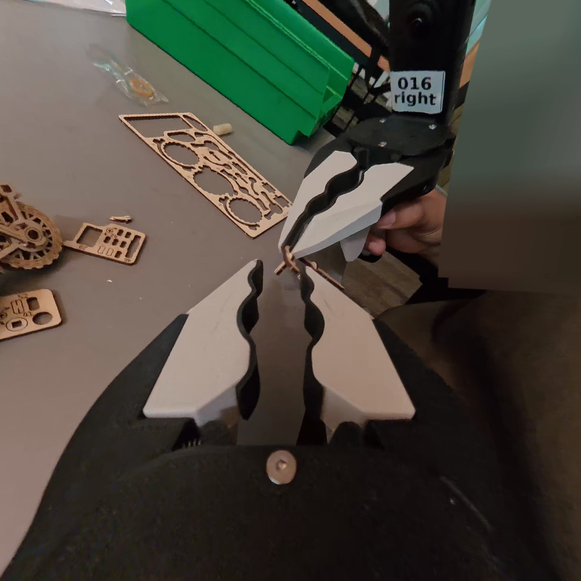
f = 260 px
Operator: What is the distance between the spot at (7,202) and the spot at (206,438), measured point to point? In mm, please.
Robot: Roughly 151 millimetres
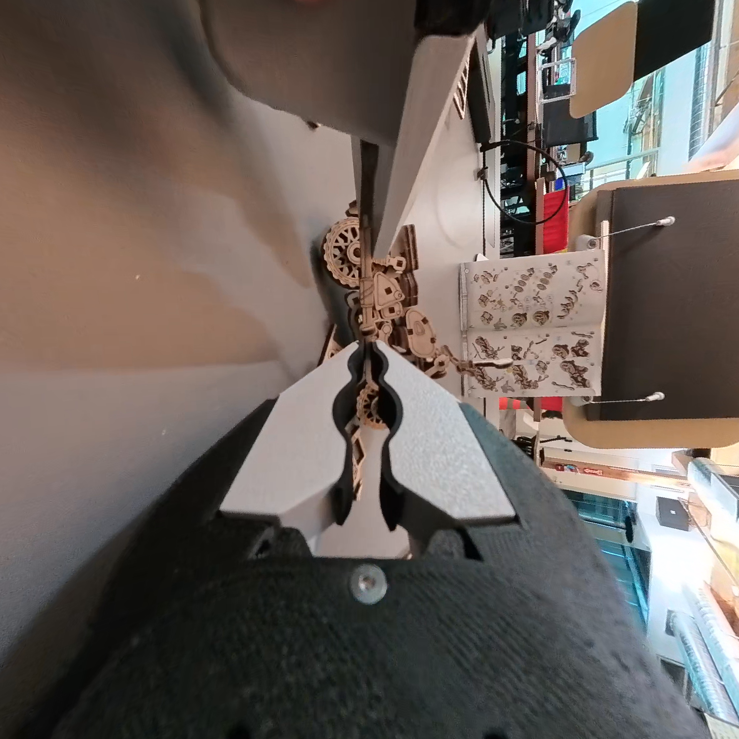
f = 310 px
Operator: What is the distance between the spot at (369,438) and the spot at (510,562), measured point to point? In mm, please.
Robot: Roughly 155 millimetres
